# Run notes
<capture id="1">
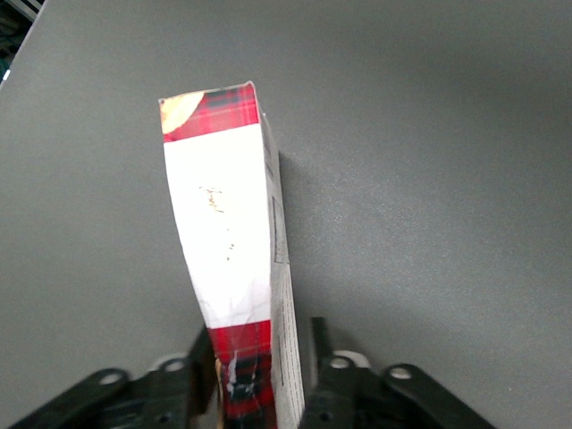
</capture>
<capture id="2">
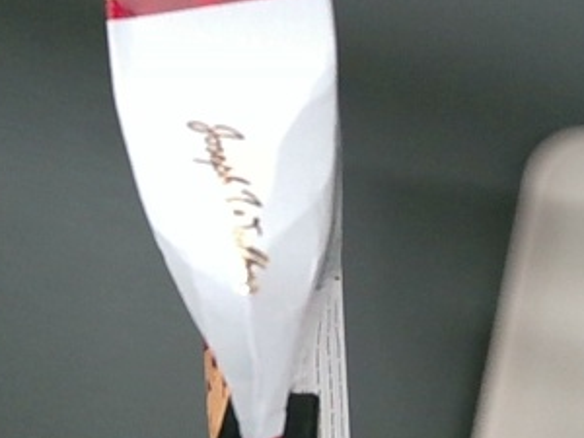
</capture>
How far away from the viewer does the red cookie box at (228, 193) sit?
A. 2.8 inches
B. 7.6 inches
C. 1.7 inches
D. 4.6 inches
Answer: D
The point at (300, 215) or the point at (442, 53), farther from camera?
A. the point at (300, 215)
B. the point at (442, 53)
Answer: B
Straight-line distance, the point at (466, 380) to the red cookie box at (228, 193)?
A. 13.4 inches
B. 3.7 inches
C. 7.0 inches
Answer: A
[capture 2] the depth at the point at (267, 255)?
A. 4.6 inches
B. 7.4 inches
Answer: A
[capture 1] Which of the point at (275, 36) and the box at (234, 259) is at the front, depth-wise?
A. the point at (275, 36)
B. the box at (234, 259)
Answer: B
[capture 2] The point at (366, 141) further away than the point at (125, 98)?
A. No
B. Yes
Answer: B
